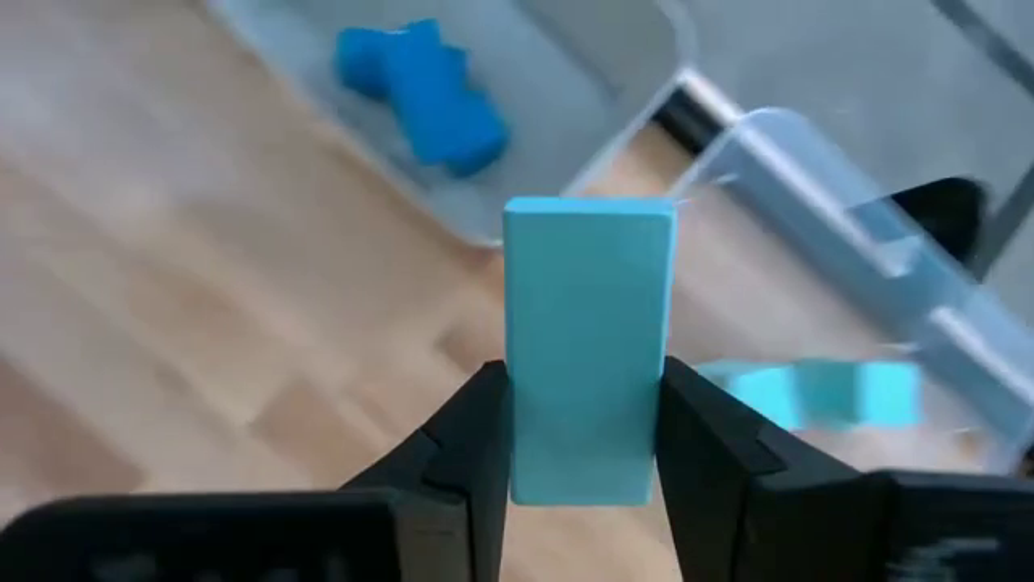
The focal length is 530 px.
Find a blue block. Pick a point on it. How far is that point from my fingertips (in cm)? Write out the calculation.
Where the fingertips would meet: at (578, 382), depth: about 10.9 cm
Blue block: at (587, 248), depth: about 9.1 cm
Forward = object depth - fingertip depth = 9.1 - 10.9 = -1.8 cm
Right of the fingertips: about 0.0 cm
Down from the fingertips: about -2.6 cm
Straight-line distance = sqrt(forward^2 + right^2 + down^2) = sqrt((-1.8)^2 + 0.0^2 + (-2.6)^2) = 3.2 cm
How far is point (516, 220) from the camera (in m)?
0.090
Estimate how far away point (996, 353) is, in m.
0.273
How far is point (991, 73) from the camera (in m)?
1.338
